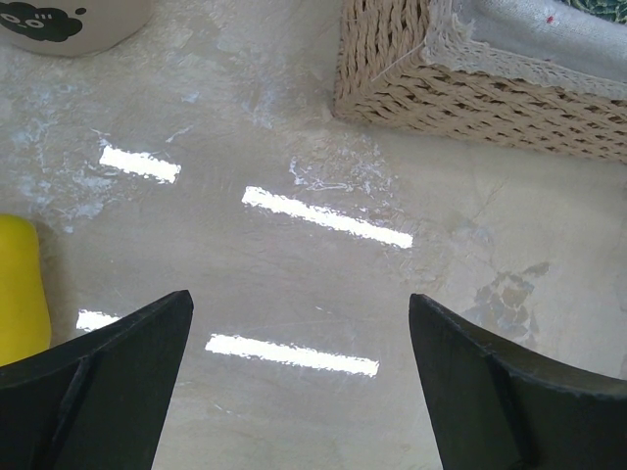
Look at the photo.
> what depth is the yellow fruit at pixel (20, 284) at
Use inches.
about 8.4 inches
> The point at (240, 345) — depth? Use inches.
about 11.4 inches
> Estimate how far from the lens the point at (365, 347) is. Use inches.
about 12.6 inches
